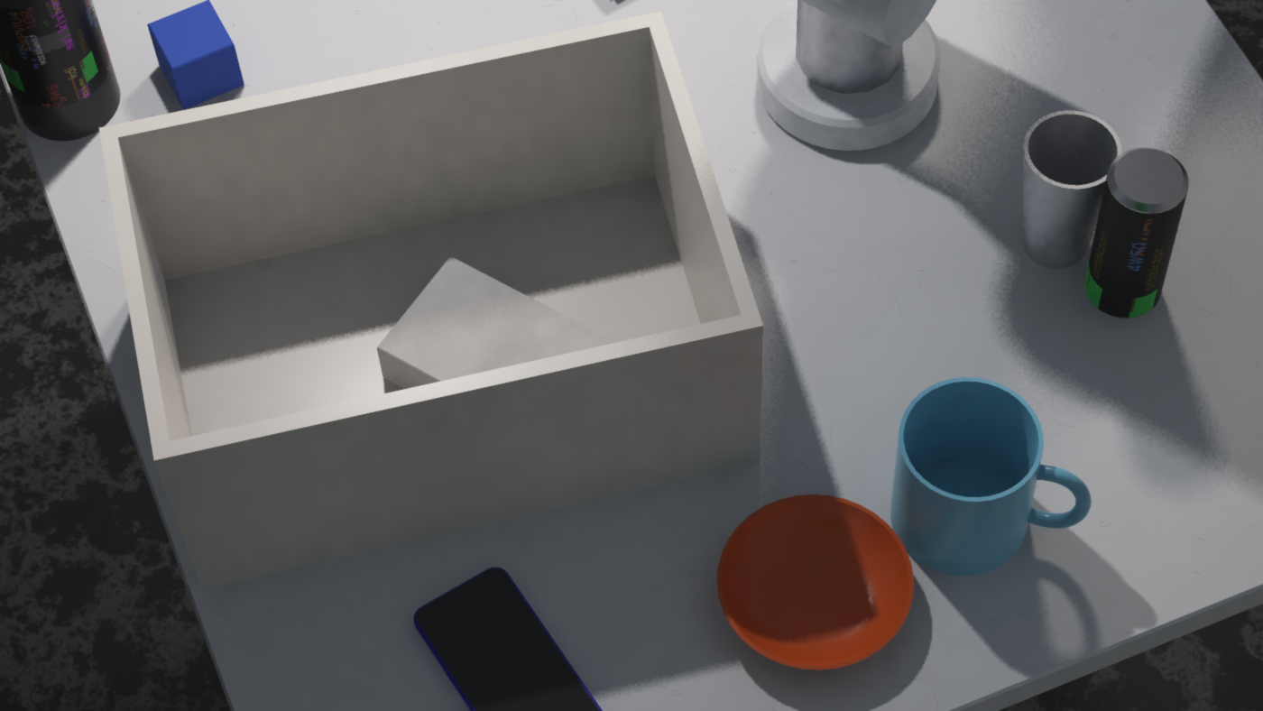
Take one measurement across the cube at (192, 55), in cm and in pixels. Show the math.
True span: about 5.4 cm
Endpoints: (161, 68), (231, 40)
Apparent span = sqrt((231 - 161)^2 + (68 - 40)^2) = 75 px
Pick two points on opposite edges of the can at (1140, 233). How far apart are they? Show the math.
True span: about 5.2 cm
Endpoints: (1097, 223), (1173, 242)
Apparent span = sqrt((1173 - 1097)^2 + (242 - 223)^2) = 78 px
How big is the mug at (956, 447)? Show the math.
True span: about 12.5 cm
Endpoints: (925, 390), (1014, 553)
Apparent span = sqrt((1014 - 925)^2 + (553 - 390)^2) = 186 px
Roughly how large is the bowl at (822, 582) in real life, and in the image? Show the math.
True span: about 12.7 cm
Endpoints: (716, 582), (913, 582)
Apparent span = 913 - 716 = 197 px
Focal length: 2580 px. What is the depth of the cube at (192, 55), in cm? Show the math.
Depth = focal length * true span / apparent span = 2580 * 5.4 / 75 = 185.8 cm
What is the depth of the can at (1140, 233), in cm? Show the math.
Depth = focal length * true span / apparent span = 2580 * 5.2 / 78 = 172.0 cm
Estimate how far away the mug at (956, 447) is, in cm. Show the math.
Depth = focal length * true span / apparent span = 2580 * 12.5 / 186 = 173.4 cm
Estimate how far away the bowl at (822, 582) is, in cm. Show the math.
Depth = focal length * true span / apparent span = 2580 * 12.7 / 197 = 166.3 cm
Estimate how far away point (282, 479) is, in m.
1.609
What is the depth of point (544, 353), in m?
1.740
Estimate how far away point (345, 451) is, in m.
1.599
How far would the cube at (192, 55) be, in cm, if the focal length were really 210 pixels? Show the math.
Depth = focal length * true span / apparent span = 210 * 5.4 / 75 = 15.1 cm
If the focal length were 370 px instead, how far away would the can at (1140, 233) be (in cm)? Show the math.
Depth = focal length * true span / apparent span = 370 * 5.2 / 78 = 24.7 cm
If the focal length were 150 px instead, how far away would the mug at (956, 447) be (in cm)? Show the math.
Depth = focal length * true span / apparent span = 150 * 12.5 / 186 = 10.1 cm
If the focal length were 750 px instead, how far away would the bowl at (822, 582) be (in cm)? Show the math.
Depth = focal length * true span / apparent span = 750 * 12.7 / 197 = 48.4 cm
